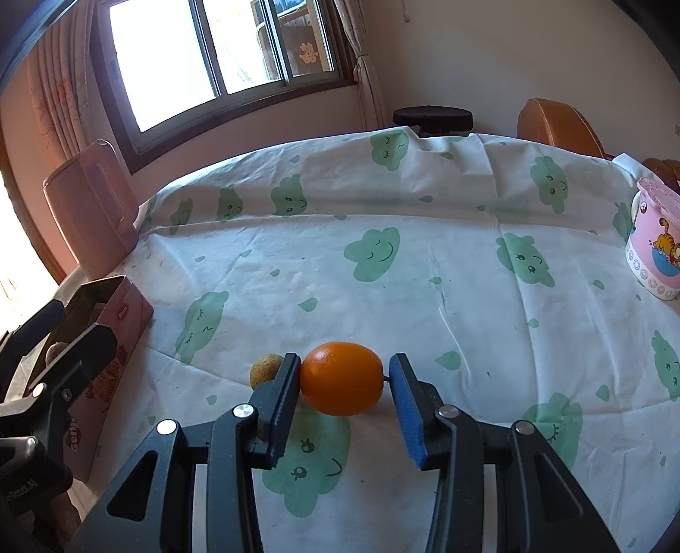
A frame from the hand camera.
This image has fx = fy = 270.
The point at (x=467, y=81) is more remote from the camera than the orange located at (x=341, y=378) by 143.7 cm.
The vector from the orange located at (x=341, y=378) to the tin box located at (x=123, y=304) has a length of 21.8 cm.
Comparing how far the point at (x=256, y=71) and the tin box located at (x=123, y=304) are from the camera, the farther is the point at (x=256, y=71).
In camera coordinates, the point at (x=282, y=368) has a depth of 10.3 cm.
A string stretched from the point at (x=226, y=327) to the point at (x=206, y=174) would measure 27.4 cm.
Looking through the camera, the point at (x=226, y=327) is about 18.2 cm away.
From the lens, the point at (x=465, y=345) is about 13.5 cm away.
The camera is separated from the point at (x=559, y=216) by 19.4 cm.
